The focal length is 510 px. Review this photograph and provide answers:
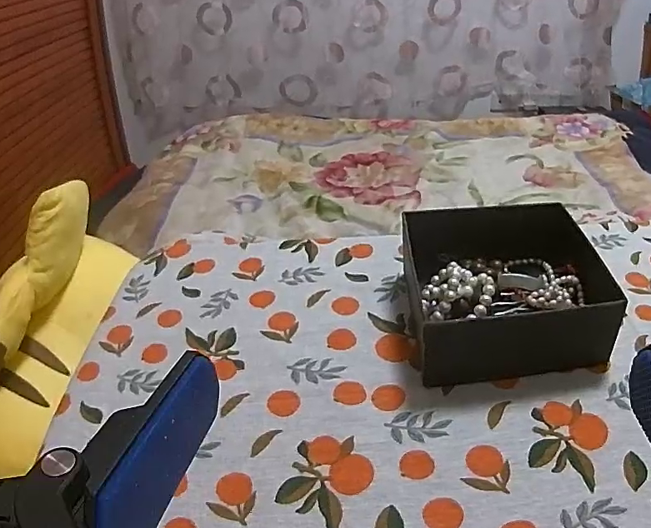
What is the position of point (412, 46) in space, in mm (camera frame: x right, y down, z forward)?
(345, -917, 2004)

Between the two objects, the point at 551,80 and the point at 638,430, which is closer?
the point at 638,430

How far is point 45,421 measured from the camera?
447 millimetres

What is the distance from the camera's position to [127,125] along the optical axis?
2244 millimetres

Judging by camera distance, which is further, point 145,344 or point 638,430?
point 145,344

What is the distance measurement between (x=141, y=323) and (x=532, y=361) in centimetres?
29.0

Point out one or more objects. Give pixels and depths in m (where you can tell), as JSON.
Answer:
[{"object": "white pearl strand", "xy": [458, 288]}, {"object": "yellow plush toy", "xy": [24, 335]}, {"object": "orange-print cloth", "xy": [428, 525], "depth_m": 0.237}, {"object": "black box", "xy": [513, 300], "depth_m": 0.353}]

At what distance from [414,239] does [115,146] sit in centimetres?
112.3

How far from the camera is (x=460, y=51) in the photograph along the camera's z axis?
200.3 cm

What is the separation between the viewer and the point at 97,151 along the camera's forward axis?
117.0 centimetres

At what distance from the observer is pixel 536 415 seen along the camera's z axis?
0.924 ft

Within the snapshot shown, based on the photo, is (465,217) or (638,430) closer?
(638,430)

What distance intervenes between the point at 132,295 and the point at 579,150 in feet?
4.028

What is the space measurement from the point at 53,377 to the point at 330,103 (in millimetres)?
1883

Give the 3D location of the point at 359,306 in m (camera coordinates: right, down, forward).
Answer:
(0.025, 0.032, 0.388)

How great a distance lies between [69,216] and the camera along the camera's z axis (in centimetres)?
55.0

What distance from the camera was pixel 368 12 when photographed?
1.936 meters

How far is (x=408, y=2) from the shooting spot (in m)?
1.899
